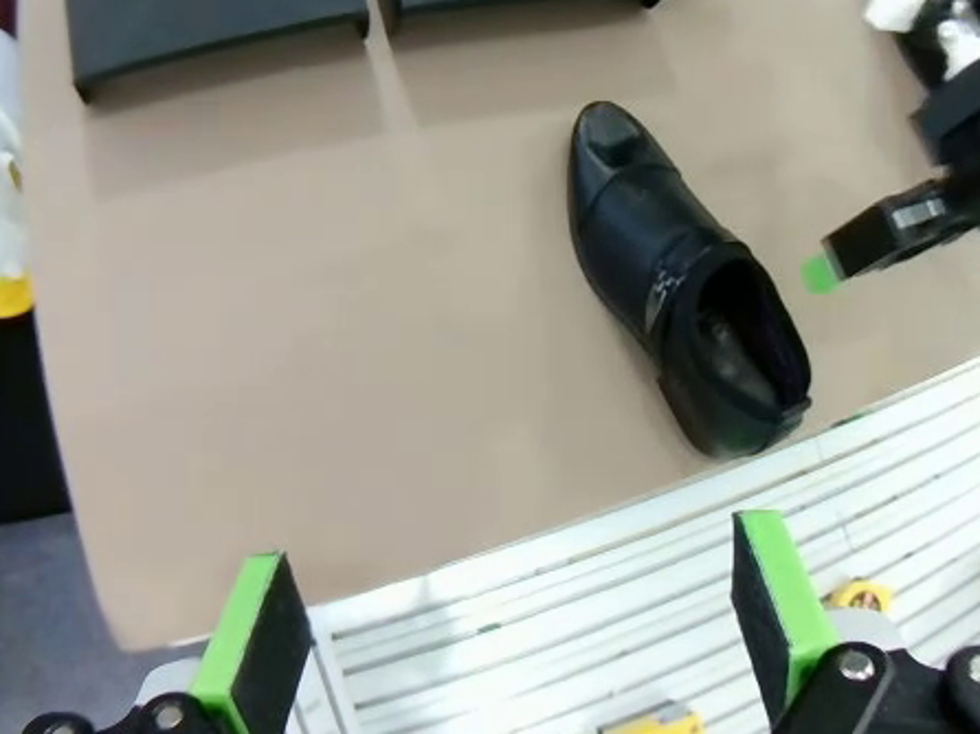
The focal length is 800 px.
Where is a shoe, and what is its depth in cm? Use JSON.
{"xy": [688, 288], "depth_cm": 48.4}
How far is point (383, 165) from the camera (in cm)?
56.3
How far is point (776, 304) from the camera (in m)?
0.490
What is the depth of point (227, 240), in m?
0.529
